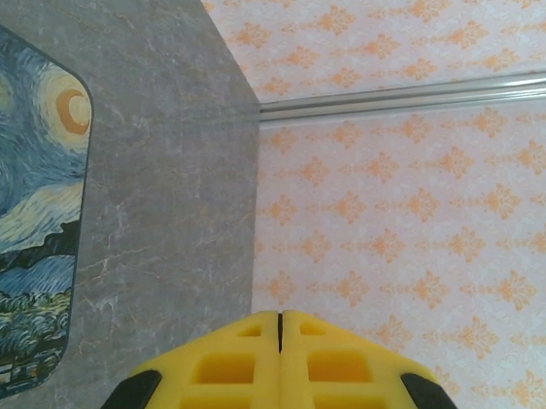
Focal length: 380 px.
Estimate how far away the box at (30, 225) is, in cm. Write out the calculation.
True size: about 12.8 cm
Opposite edges: (30, 46), (30, 388)
Size in the image = 388 - 46 = 342 px
Depth = focal length * true size / size in the image = 380 * 12.8 / 342 = 14.2 cm
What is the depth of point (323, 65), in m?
0.64
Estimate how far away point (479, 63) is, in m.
0.62
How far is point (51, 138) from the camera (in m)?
0.15
